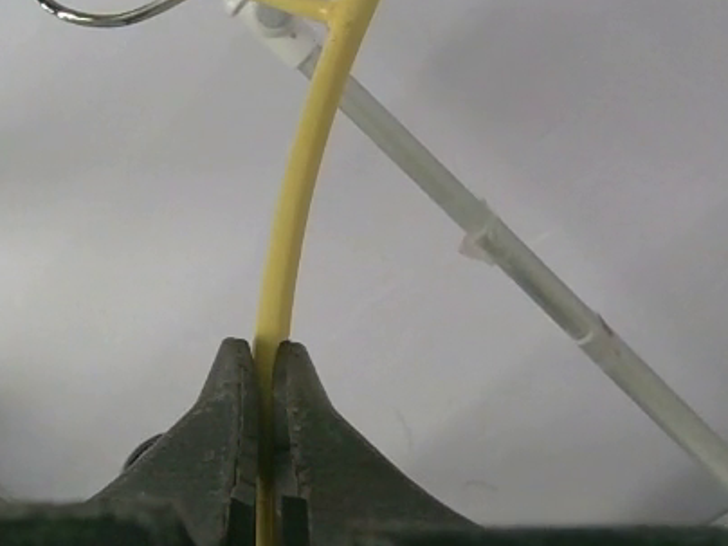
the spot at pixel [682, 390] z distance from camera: 28.7 in.
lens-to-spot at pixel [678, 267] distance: 27.2 in.
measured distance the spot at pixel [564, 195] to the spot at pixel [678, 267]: 4.5 in.
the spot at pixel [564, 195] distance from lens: 26.6 in.
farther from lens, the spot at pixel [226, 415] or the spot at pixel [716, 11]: The spot at pixel [716, 11].
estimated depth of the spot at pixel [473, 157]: 26.4 in.
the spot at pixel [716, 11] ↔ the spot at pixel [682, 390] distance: 12.7 in.
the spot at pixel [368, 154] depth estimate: 26.6 in.
